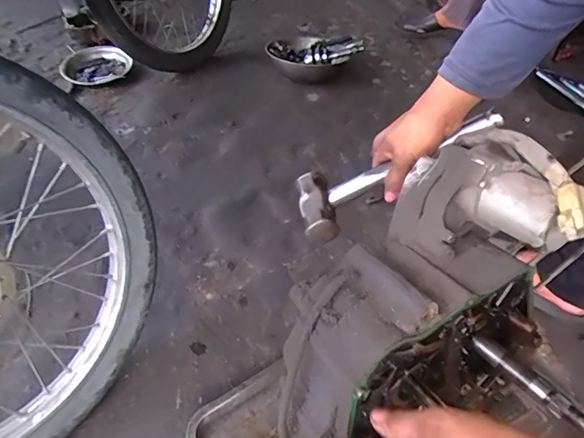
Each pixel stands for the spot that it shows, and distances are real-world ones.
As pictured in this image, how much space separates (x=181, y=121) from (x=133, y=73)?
1.054 feet

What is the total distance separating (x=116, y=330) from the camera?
607 millimetres

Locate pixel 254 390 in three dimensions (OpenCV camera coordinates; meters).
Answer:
(-0.056, 0.255, 0.627)

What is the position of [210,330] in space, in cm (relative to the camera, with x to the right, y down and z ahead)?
(-14.0, 19.2, 72.3)

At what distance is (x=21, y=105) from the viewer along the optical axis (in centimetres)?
46.6

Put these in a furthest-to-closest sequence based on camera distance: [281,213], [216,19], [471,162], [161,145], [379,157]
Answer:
[216,19] > [161,145] > [281,213] > [379,157] > [471,162]

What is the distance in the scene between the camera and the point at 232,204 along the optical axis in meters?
0.944

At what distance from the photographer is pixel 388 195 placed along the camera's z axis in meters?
0.521

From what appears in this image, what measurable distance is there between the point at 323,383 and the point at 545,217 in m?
0.212

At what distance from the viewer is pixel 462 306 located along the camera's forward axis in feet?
1.086

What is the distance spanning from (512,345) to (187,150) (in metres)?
0.874

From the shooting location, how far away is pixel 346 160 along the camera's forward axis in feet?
3.435

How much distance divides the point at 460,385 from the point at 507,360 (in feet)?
0.244

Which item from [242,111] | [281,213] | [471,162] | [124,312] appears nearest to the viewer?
[471,162]

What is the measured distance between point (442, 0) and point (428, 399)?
2.468 meters

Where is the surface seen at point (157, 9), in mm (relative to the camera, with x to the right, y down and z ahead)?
(-411, -639, 1282)

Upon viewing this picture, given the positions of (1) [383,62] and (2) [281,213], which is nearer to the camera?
(2) [281,213]

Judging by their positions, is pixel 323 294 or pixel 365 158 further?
pixel 365 158

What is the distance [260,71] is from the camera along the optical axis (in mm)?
1397

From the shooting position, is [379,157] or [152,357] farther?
[152,357]

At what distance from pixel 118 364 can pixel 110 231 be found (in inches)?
7.82

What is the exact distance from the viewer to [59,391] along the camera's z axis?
581 mm

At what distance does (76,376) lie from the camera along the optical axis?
1.941 ft
